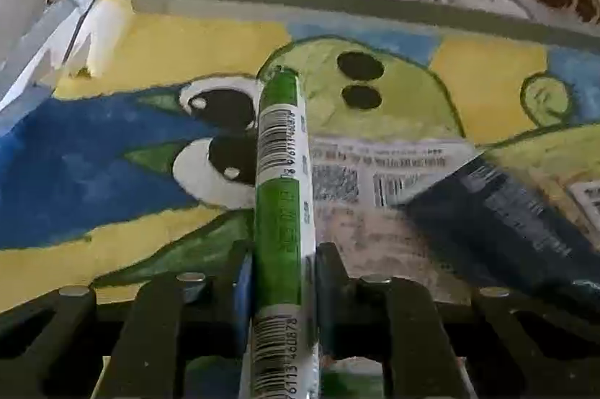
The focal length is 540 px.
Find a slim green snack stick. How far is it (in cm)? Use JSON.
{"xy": [284, 343], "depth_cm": 12.0}
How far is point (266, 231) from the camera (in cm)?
14.7
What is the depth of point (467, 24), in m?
0.297
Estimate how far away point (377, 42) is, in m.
0.294
